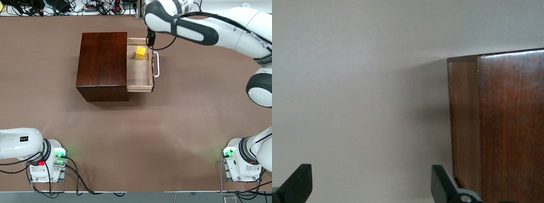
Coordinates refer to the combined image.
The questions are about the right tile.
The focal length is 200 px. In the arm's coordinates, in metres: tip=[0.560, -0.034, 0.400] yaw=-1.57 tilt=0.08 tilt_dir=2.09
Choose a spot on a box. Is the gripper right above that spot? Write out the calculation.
Box: pixel (514, 128)
Going straight down, the gripper lands at: (391, 102)
Offset right in the picture ~ 0.218 m
Offset up in the picture ~ -0.015 m
Picture right, in the arm's axes = (cos(yaw), sin(yaw)) = (cos(-1.57), sin(-1.57)) = (0.001, -1.000)
Picture up, in the arm's axes = (-sin(yaw), cos(yaw)) = (1.000, 0.001)
Move = offset right * picture right + offset up * picture up = 0.218 * (0.001, -1.000) + (-0.015) * (1.000, 0.001) = (-0.015, -0.218) m
New position = tip + move = (0.560, -0.034) + (-0.015, -0.218) = (0.545, -0.252) m
Length of the move = sqrt((-0.015)**2 + (-0.218)**2) = 0.219 m
Lined up (within 0.02 m)? 0.219 >= 0.02, so no
